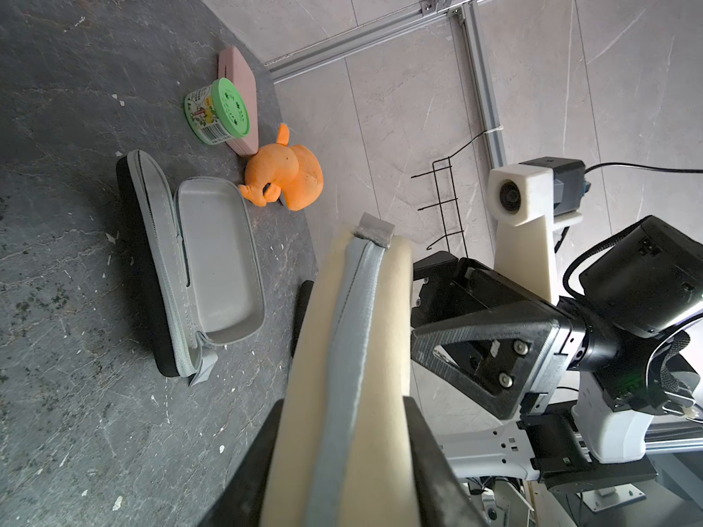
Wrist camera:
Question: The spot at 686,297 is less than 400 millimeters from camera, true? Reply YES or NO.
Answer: YES.

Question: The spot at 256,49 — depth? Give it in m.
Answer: Approximately 0.638 meters.

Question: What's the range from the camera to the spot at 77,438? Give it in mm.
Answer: That's 192 millimeters.

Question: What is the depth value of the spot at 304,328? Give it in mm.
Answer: That's 90 millimeters.

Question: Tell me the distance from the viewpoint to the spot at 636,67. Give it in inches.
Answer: Approximately 24.5 inches.

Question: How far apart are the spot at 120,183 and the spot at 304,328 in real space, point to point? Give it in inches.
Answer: About 8.7 inches.

